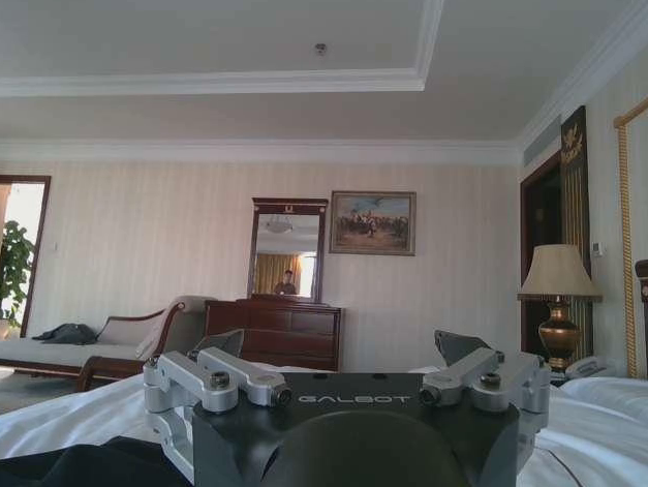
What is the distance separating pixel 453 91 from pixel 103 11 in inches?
91.36

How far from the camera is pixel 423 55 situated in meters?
2.620

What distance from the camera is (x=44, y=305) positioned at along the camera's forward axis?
13.199ft

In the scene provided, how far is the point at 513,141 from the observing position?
143.74 inches

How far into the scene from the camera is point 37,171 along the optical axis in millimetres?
4268

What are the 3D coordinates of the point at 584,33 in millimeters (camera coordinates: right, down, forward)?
(1454, -1173, 2259)

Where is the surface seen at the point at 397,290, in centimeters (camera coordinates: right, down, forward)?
(65.5, 41.6, 363.3)

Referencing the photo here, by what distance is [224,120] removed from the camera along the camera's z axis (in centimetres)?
357.2

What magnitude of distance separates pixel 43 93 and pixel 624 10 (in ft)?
13.029

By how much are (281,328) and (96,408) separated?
230.8 cm

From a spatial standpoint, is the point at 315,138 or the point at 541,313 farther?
the point at 315,138

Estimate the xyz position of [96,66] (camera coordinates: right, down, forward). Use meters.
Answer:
(-1.700, -1.323, 2.993)

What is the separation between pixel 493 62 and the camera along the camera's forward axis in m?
2.554

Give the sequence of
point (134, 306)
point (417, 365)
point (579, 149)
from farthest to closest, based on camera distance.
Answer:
point (134, 306) → point (417, 365) → point (579, 149)

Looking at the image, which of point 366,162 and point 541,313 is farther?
point 366,162

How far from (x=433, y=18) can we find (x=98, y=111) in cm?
285.2

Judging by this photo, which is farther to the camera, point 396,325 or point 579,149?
point 396,325

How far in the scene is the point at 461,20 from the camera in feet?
7.217

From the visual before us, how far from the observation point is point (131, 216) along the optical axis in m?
4.065

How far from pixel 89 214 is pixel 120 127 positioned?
983 millimetres

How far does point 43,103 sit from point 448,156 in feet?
11.701

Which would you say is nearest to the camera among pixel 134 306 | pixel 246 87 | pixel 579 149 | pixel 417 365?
pixel 579 149

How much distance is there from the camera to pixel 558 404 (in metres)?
0.997
